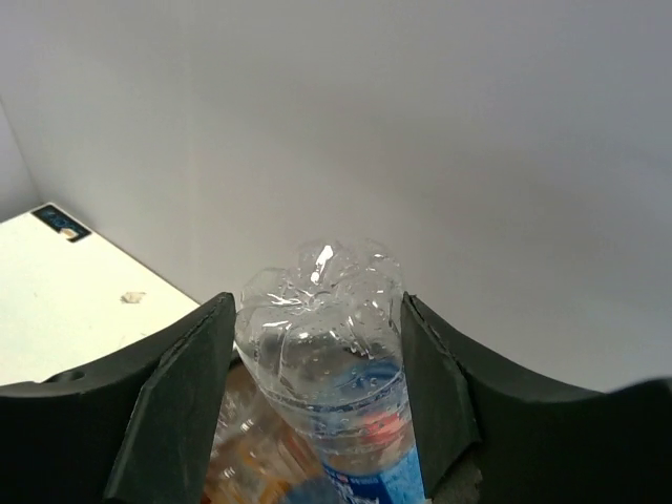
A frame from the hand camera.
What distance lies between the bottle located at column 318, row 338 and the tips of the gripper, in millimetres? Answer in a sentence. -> Right now, the bottle located at column 318, row 338 is 15 millimetres from the gripper tips.
